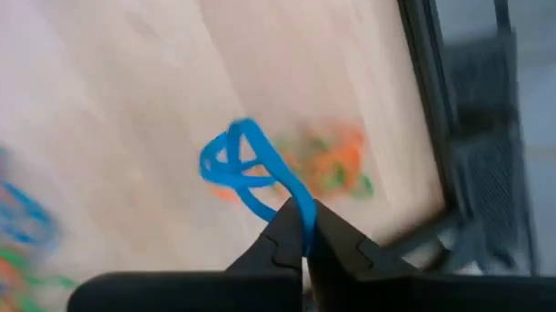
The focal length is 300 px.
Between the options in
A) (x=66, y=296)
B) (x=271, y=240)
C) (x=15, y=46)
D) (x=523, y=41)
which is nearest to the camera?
(x=271, y=240)

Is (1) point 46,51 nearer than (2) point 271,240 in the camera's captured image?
No

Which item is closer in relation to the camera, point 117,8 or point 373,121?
point 117,8

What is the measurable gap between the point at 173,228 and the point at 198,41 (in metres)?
0.149

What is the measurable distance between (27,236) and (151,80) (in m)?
0.146

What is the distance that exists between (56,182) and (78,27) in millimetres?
110

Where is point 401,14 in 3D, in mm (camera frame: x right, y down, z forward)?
(107, -122, 255)

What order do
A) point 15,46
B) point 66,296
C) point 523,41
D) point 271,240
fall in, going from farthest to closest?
point 523,41, point 66,296, point 15,46, point 271,240

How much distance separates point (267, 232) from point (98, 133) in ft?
0.623

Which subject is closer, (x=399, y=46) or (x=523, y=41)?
(x=399, y=46)

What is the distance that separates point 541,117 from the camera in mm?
321

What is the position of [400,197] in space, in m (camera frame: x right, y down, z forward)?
(0.124, 0.042, 0.297)

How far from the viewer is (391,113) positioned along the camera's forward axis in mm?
274

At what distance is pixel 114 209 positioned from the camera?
226mm

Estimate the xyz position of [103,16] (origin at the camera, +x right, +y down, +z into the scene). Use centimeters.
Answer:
(-11.7, -9.4, 19.7)

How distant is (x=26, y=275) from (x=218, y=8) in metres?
0.244

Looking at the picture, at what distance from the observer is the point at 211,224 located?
250 mm

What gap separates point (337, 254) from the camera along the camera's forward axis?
6.8 centimetres

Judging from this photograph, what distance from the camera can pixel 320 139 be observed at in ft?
0.847

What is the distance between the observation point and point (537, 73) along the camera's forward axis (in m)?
0.306

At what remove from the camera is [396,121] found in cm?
27.7

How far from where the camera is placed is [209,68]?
22.3 centimetres

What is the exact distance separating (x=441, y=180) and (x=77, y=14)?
344 mm
